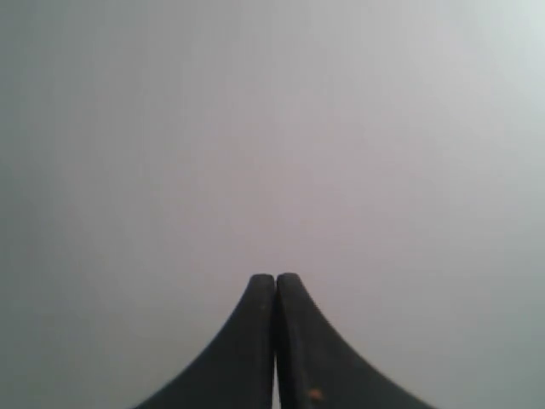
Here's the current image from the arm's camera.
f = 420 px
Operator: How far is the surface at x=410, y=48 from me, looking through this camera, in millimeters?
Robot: 391 millimeters.
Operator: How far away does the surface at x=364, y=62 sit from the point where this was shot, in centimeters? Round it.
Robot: 39 centimeters.
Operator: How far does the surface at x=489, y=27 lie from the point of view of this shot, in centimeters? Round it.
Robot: 39 centimeters.
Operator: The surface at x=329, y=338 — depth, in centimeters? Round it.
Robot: 8 centimeters.
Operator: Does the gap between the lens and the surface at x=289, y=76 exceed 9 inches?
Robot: Yes.
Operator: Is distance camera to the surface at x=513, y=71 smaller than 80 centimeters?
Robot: Yes.
